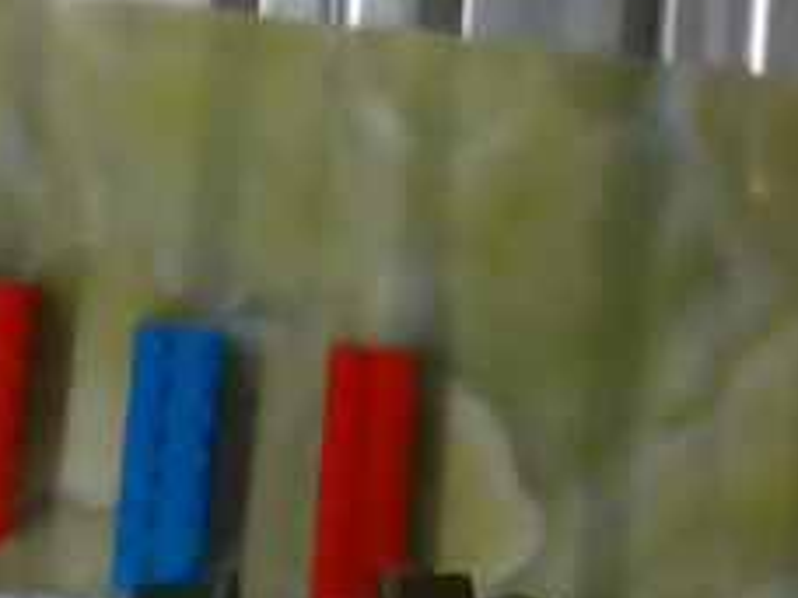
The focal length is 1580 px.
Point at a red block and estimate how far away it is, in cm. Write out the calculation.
Position in the image: (372, 372)
Endpoints: (323, 477), (406, 484)
Size in pixels = sqrt((406 - 323)^2 + (484 - 477)^2) = 83 px
Real size ≈ 1.5 cm
Depth = focal length * real size / size in pixels = 1580 * 1.5 / 83 = 28.6 cm
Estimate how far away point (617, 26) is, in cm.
30.2
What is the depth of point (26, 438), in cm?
29.1
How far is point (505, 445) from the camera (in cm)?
29.5
